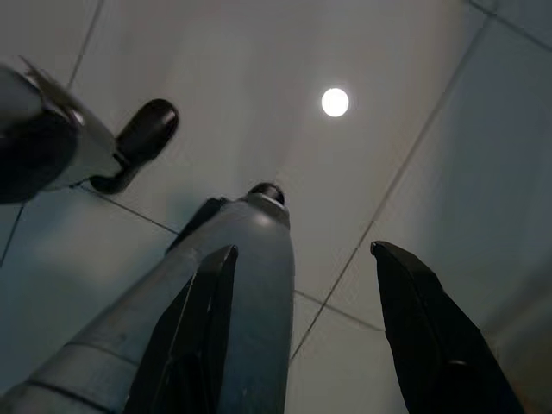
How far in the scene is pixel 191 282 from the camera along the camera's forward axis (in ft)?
0.301

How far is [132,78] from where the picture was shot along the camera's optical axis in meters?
0.600

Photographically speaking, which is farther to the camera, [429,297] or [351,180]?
[351,180]

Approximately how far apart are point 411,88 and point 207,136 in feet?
1.190

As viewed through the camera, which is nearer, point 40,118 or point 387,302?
point 387,302

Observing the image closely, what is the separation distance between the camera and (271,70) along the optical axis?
0.593m

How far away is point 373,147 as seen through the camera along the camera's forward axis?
618 millimetres

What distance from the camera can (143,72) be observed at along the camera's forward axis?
1.959ft

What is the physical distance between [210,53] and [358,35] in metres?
0.249

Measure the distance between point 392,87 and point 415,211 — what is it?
22.5 cm

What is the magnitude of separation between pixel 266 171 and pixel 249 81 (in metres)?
0.156

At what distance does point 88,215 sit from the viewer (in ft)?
2.110

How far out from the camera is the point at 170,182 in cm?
62.9

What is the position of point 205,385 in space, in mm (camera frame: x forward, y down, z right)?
(73, 38, -15)

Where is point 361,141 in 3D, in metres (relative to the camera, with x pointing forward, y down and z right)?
(0.616, -0.108, 0.149)

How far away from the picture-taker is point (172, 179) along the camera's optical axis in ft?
2.061

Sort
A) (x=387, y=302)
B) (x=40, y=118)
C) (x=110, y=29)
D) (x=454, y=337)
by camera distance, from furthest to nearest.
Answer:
(x=110, y=29), (x=40, y=118), (x=387, y=302), (x=454, y=337)

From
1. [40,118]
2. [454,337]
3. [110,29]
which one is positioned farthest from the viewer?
[110,29]

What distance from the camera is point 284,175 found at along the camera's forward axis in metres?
0.626

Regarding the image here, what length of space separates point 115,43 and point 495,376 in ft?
2.236

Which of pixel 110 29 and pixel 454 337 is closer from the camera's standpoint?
pixel 454 337

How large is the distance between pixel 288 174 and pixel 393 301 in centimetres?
53.6

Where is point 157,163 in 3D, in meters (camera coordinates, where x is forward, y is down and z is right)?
(0.627, -0.070, -0.214)
